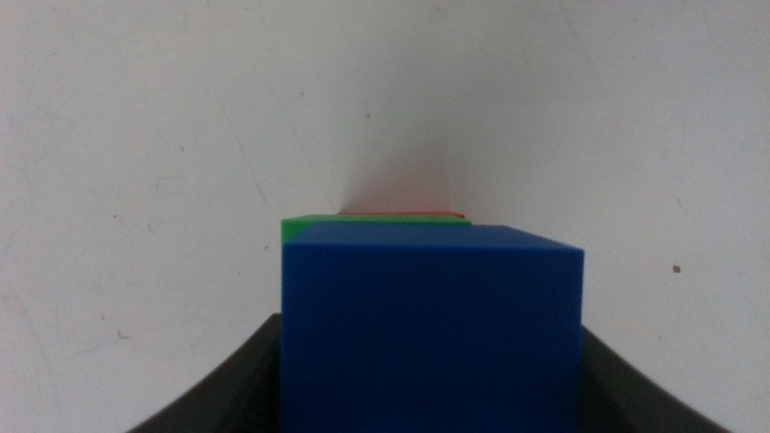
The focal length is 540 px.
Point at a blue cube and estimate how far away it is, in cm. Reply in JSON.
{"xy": [434, 325], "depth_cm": 10.0}
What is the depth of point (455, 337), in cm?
10.0
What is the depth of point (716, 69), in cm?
24.1
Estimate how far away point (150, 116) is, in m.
0.233
